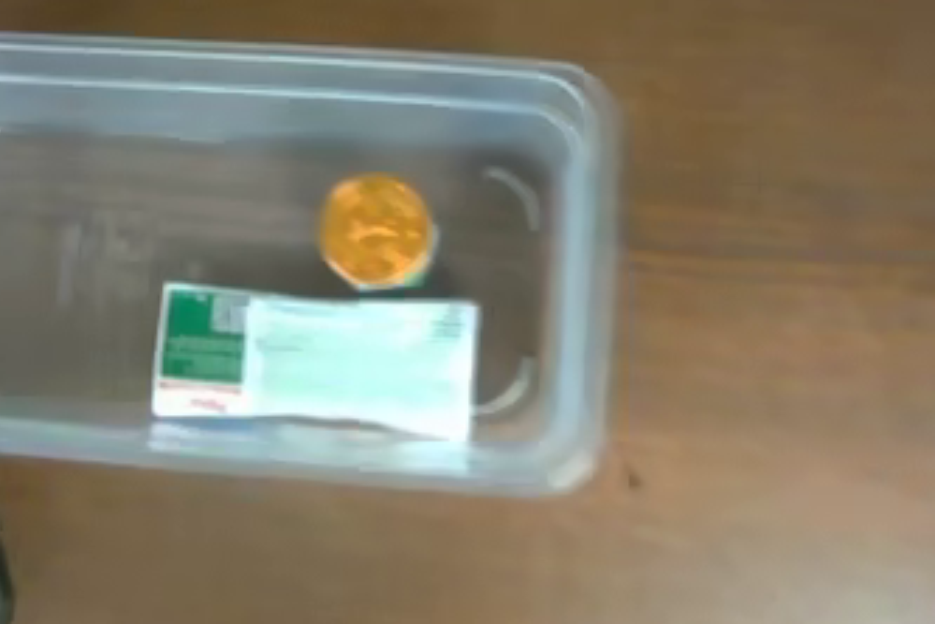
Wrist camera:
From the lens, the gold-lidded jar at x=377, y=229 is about 327 millimeters away.
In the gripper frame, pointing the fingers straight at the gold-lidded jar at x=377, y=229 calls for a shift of 24 millimeters to the left and 66 millimeters down.
